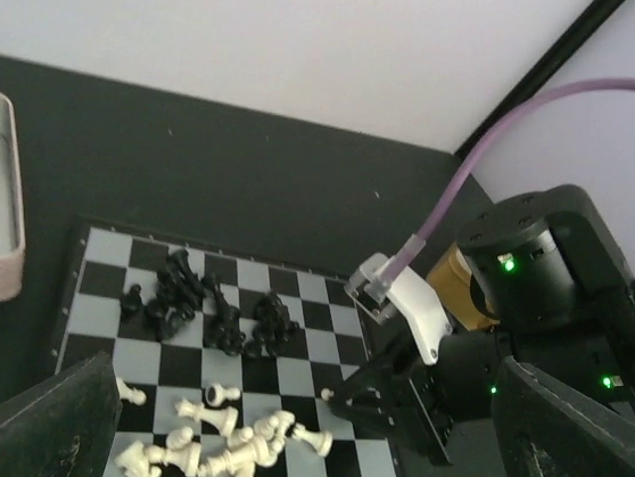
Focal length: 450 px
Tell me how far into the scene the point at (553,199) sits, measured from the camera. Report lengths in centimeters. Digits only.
23.6
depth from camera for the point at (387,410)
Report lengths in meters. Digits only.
0.313
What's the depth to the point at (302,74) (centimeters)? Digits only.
64.9
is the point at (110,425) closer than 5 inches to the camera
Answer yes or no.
Yes
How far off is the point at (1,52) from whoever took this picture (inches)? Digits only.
18.8
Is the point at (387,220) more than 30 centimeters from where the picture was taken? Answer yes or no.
Yes
